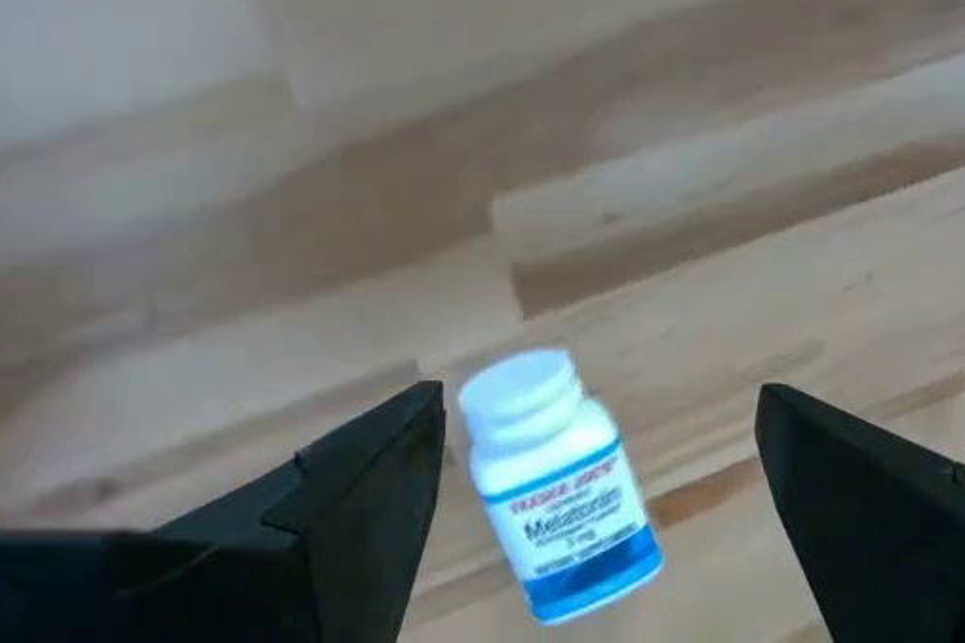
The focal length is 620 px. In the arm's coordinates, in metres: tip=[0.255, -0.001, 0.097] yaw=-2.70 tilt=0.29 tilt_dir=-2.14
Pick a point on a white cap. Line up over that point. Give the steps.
White cap: pixel (512, 398)
Going straight down, the gripper lands at: (509, 300)
Offset right in the image ≈ -0.003 m
Offset up in the image ≈ -0.028 m
Image right, in the arm's axes = (cos(yaw), sin(yaw)) = (cos(-2.70), sin(-2.70)) = (-0.904, -0.427)
Image up, in the arm's axes = (-sin(yaw), cos(yaw)) = (0.427, -0.904)
Move = offset right · image right + offset up · image up = -0.003 · (-0.904, -0.427) + (-0.028) · (0.427, -0.904) = (-0.009, 0.027) m
Goal = tip + move = (0.255, -0.001) + (-0.009, 0.027) = (0.246, 0.026) m
Distance to move = √((-0.009)² + 0.027²) = 0.028 m
Already lined up (within 0.02 m)? 0.028 ≥ 0.02, so no
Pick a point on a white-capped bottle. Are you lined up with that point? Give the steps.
White-capped bottle: pixel (551, 472)
Going straight down, the gripper lands at: (509, 300)
Offset right in the image ≈ 0.006 m
Offset up in the image ≈ -0.049 m
Image right, in the arm's axes = (cos(yaw), sin(yaw)) = (cos(-2.70), sin(-2.70)) = (-0.904, -0.427)
Image up, in the arm's axes = (-sin(yaw), cos(yaw)) = (0.427, -0.904)
Move = offset right · image right + offset up · image up = 0.006 · (-0.904, -0.427) + (-0.049) · (0.427, -0.904) = (-0.026, 0.042) m
Goal = tip + move = (0.255, -0.001) + (-0.026, 0.042) = (0.229, 0.041) m
Distance to move = √((-0.026)² + 0.042²) = 0.049 m
Lined up (within 0.02 m)? 0.049 ≥ 0.02, so no
